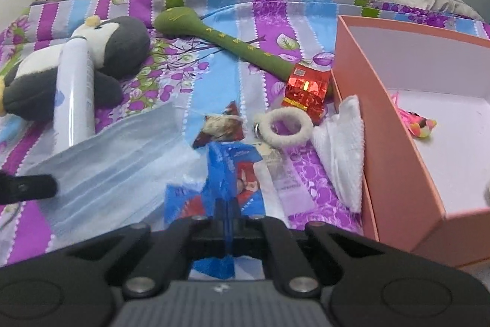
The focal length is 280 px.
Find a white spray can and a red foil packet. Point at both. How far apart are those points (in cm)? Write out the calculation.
White spray can: pixel (76, 90), depth ≈ 34.0 cm
Red foil packet: pixel (306, 90), depth ≈ 35.9 cm
Gap across the image ≈ 31.2 cm
Depth gap = 35.9 - 34.0 = 1.9 cm
Straight-line distance = √(gap across the image² + depth gap²) = √(31.2² + 1.9²) = 31.3 cm
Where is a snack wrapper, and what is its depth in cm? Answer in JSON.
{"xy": [222, 127], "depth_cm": 32.9}
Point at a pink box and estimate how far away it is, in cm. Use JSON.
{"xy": [387, 131], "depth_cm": 18.7}
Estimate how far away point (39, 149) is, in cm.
36.8
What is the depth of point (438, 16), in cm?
51.3
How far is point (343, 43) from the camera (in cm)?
30.9
